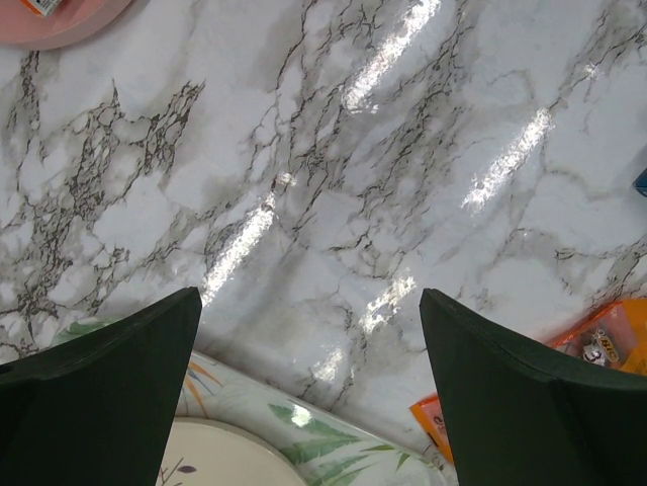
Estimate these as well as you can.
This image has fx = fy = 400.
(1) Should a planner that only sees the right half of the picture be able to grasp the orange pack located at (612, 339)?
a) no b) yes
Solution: b)
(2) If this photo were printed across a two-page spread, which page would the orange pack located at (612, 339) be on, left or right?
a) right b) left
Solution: a)
